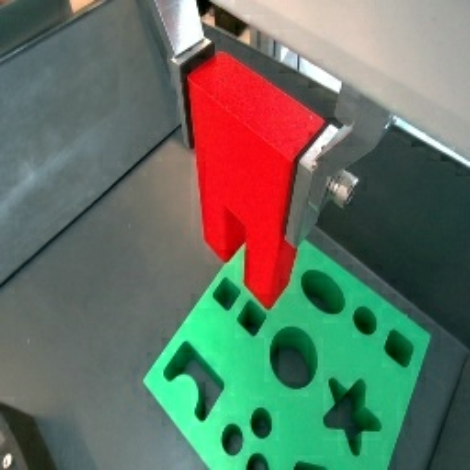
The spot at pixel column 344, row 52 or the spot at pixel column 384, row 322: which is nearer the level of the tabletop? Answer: The spot at pixel column 384, row 322.
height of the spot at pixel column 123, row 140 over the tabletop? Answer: 3.0 cm.
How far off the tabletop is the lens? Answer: 37.0 cm.
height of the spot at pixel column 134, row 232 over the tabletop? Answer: 0.0 cm.
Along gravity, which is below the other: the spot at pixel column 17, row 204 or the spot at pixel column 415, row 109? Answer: The spot at pixel column 17, row 204.
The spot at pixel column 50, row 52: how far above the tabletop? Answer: 13.8 cm.
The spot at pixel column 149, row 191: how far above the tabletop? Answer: 0.0 cm.
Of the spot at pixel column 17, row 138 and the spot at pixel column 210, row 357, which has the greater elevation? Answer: The spot at pixel column 17, row 138.
